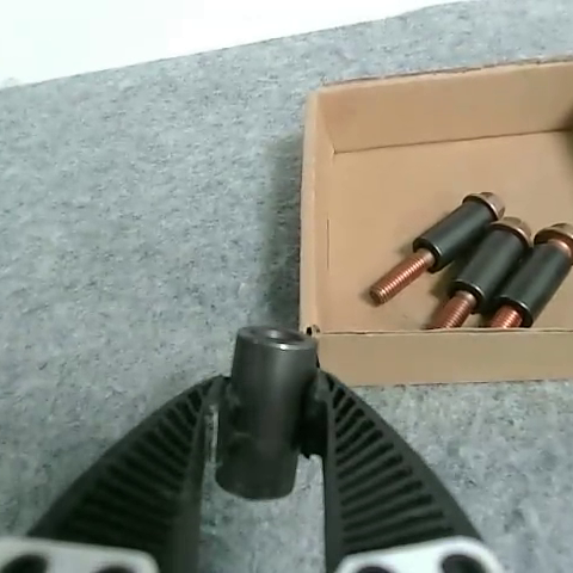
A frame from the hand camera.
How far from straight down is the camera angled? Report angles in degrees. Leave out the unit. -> 41
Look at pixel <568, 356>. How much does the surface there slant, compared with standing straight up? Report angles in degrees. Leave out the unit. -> 4
